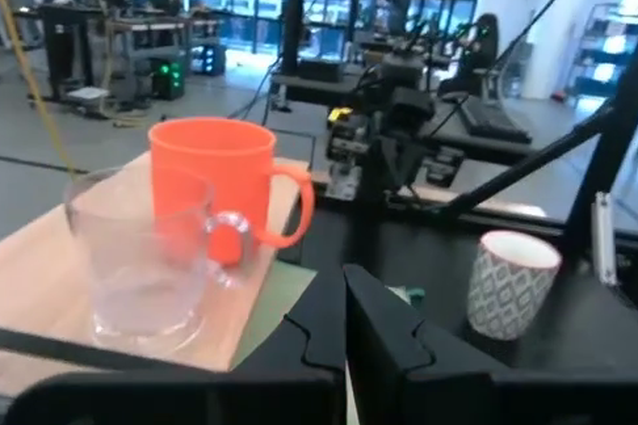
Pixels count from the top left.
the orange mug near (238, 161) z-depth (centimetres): 27.4
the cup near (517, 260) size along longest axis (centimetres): 12.8
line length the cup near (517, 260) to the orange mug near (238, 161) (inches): 13.0
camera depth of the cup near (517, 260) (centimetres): 44.8
